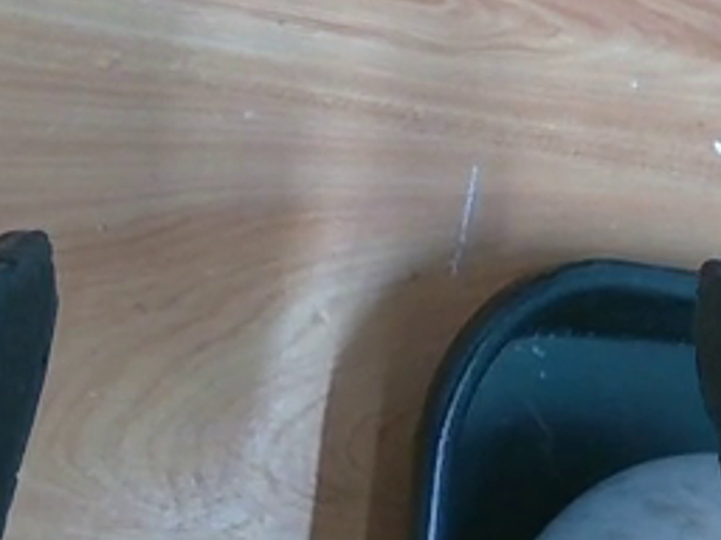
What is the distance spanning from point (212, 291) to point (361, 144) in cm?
4.0

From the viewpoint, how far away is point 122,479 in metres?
0.194

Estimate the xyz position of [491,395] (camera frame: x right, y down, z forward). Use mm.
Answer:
(26, 25, 224)

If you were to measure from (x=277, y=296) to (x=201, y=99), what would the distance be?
39 mm

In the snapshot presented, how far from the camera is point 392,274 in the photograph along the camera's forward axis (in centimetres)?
21.5

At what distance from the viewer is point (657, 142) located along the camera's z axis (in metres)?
0.243

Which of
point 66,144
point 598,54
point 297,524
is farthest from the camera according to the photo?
point 598,54

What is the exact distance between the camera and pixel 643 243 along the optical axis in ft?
0.795

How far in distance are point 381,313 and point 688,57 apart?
9.6cm

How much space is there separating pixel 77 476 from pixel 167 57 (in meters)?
0.073

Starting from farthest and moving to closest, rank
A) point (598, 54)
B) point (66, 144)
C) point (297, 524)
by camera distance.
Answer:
point (598, 54)
point (297, 524)
point (66, 144)

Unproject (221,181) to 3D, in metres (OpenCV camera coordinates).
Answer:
(-0.025, -0.016, 0.198)

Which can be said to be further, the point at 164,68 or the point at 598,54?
the point at 598,54

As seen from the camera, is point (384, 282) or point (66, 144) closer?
point (66, 144)

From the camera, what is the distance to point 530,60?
0.226 metres

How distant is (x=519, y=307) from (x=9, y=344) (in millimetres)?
95

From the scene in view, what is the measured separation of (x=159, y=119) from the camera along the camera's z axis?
192 mm

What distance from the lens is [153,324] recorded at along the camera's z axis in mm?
194

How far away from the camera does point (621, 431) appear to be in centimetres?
24.0

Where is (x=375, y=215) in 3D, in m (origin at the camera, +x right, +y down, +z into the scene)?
(0.003, -0.011, 0.213)

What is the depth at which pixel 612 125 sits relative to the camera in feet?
0.778

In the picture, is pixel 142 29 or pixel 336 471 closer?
pixel 142 29

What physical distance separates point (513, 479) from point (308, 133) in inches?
3.22
